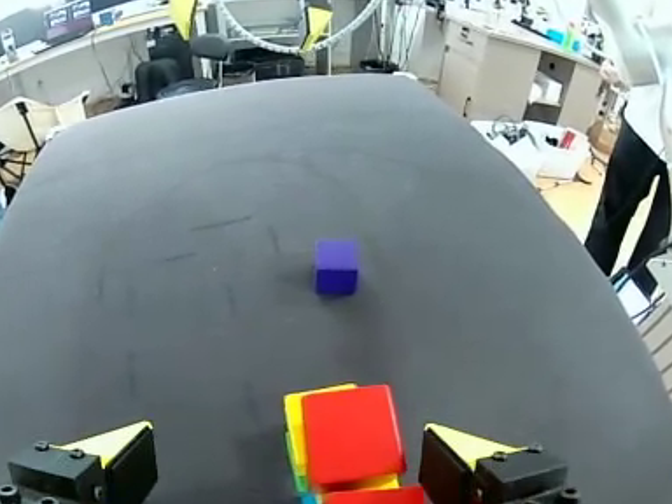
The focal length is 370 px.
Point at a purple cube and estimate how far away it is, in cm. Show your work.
Pixel: (336, 256)
Edges: (336, 240), (336, 294)
Size in the image = 294 - 240 = 54 px
Real size ≈ 4.2 cm
Distance from the camera = focal length · real size / size in the image = 370 · 4.2 / 54 = 28.8 cm
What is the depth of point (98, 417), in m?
0.230
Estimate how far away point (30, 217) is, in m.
0.374
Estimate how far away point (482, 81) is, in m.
1.464
